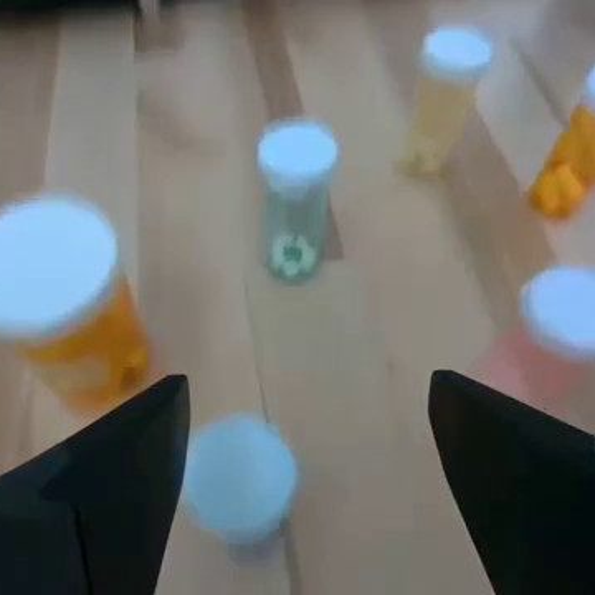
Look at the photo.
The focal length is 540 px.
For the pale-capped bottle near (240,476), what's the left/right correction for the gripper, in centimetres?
1.4 left
